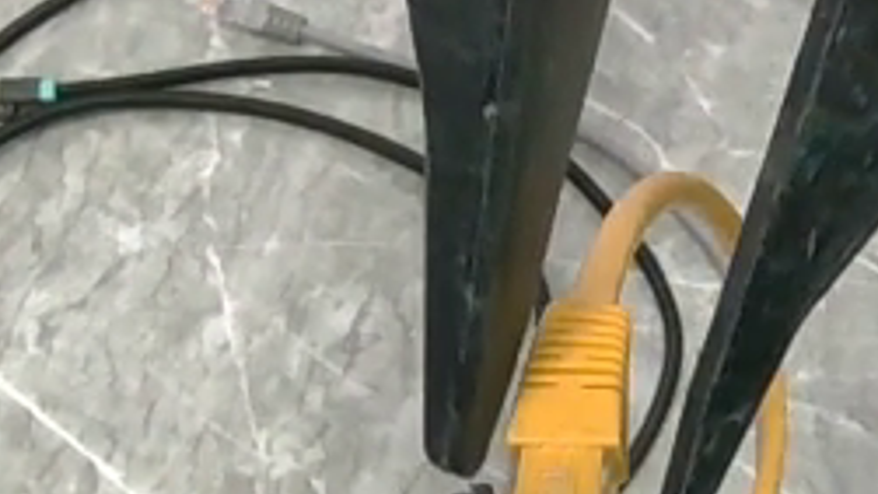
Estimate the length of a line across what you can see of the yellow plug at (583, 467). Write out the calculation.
True size ≈ 1.3 cm
Edges: (511, 466), (626, 469)
Size in pixels = √((626 - 511)² + (469 - 466)²) = 115 px
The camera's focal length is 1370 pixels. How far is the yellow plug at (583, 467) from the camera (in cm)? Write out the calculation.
Depth = focal length × true size / size in pixels = 1370 × 1.3 / 115 = 15.5 cm
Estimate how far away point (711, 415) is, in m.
0.14
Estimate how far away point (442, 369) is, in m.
0.14
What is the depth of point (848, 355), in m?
0.47
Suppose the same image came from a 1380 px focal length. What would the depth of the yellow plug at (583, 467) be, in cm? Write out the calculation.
Depth = focal length × true size / size in pixels = 1380 × 1.3 / 115 = 15.6 cm
